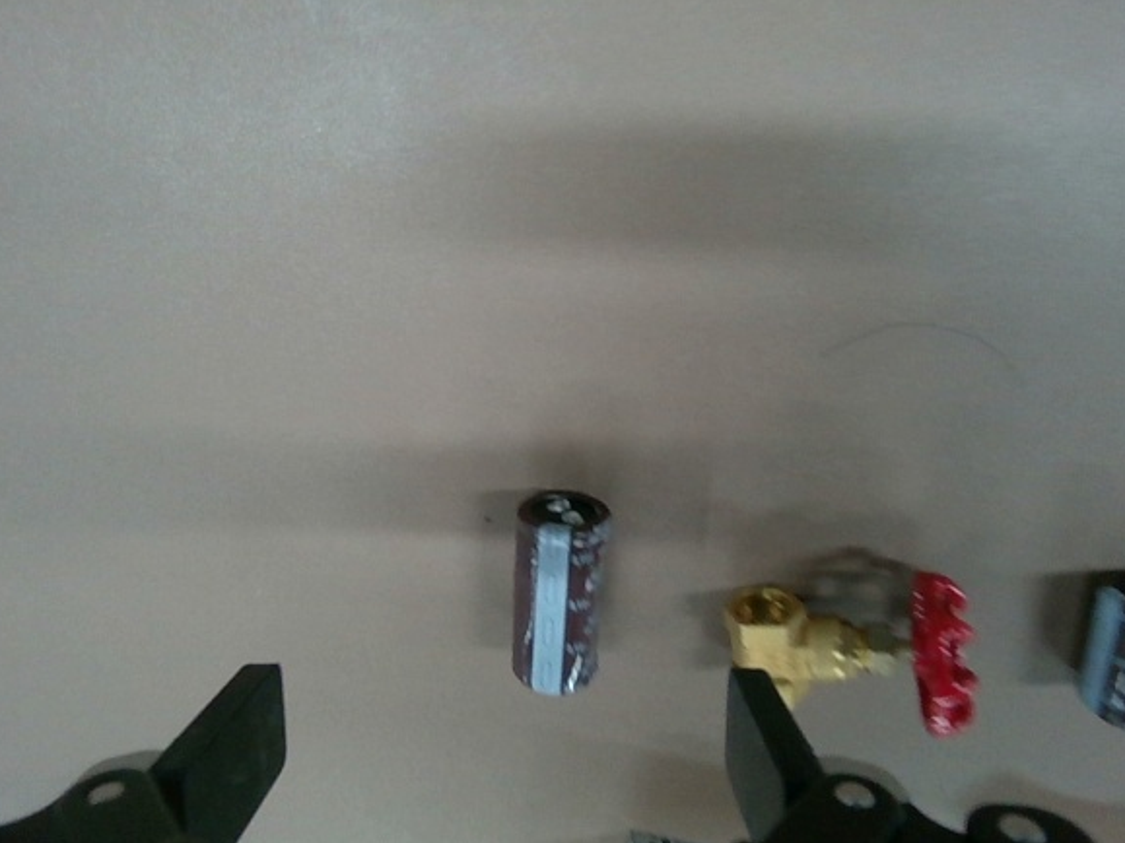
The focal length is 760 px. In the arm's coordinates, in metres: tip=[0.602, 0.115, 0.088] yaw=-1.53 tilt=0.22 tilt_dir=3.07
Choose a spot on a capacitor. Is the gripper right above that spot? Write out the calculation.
Capacitor: at (560, 523)
Going straight down, the gripper lands at: (524, 550)
Offset right in the picture ~ 0.011 m
Offset up in the picture ~ 0.008 m
Picture right, in the arm's axes = (cos(yaw), sin(yaw)) = (cos(-1.53), sin(-1.53)) = (0.041, -0.999)
Picture up, in the arm's axes = (-sin(yaw), cos(yaw)) = (0.999, 0.041)
Move = offset right * picture right + offset up * picture up = 0.011 * (0.041, -0.999) + 0.008 * (0.999, 0.041) = (0.008, -0.011) m
New position = tip + move = (0.602, 0.115) + (0.008, -0.011) = (0.610, 0.104) m
Distance to move = sqrt(0.008**2 + (-0.011)**2) = 0.014 m
Lined up (within 0.02 m)? 0.014 < 0.02, so yes
